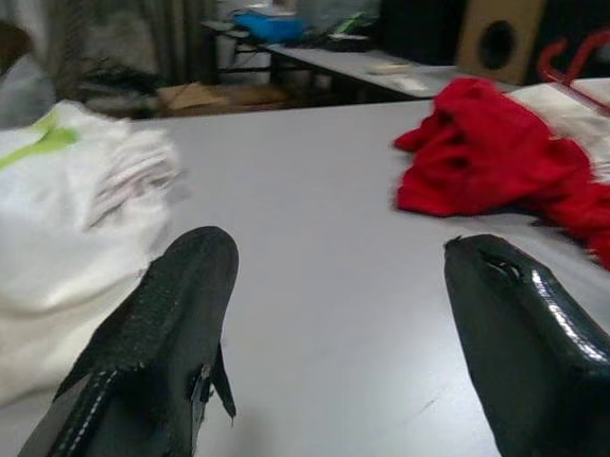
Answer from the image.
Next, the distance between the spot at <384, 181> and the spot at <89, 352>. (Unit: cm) It comes to 42.8 centimetres.
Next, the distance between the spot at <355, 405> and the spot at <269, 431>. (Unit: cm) It comes to 4.3 centimetres.
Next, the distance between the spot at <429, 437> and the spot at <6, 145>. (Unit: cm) It comes to 39.6 centimetres.
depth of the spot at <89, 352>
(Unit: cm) Somewhere near 6.2 centimetres.
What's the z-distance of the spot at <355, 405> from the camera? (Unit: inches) Depth: 8.3 inches.
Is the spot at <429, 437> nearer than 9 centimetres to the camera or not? No.
